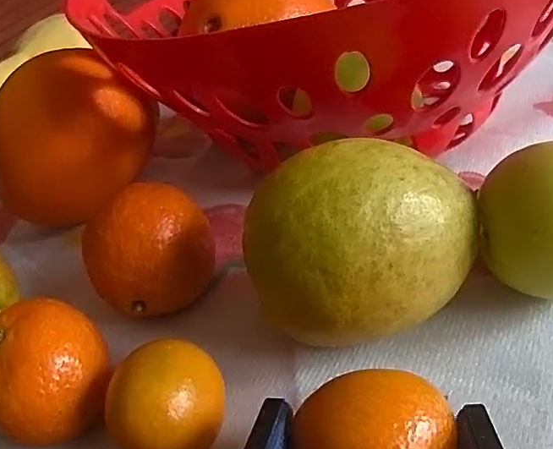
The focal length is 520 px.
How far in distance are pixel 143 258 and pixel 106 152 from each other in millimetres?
74

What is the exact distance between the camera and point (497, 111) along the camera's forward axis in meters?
0.244

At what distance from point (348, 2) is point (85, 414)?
10.99 inches

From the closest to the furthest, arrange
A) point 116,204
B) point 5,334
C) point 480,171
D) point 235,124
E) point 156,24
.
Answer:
point 5,334 → point 116,204 → point 235,124 → point 480,171 → point 156,24

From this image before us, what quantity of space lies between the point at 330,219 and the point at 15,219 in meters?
0.214

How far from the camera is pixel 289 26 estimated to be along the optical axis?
0.438 feet

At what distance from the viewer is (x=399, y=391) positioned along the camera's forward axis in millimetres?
103

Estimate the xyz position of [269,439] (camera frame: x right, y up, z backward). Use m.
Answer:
(-0.002, -0.043, -0.099)

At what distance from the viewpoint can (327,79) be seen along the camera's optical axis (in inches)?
5.96

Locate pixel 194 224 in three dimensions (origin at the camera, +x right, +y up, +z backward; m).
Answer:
(-0.027, 0.000, -0.170)

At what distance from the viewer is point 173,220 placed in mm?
164

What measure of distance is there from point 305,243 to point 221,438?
0.061 metres

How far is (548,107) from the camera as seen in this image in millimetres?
240

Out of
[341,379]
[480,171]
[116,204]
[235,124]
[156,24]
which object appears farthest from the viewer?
[156,24]

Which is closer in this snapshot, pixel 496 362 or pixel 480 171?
pixel 496 362

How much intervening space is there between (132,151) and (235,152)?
4.6 centimetres

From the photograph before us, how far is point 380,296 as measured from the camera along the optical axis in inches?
4.97

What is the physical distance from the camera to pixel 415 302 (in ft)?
0.425

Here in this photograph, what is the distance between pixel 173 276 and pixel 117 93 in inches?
3.72

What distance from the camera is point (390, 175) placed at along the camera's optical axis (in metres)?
0.130

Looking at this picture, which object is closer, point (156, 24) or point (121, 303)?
point (121, 303)

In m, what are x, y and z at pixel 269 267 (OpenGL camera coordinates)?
(-0.002, -0.011, -0.133)

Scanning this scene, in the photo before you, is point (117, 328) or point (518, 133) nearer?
point (117, 328)
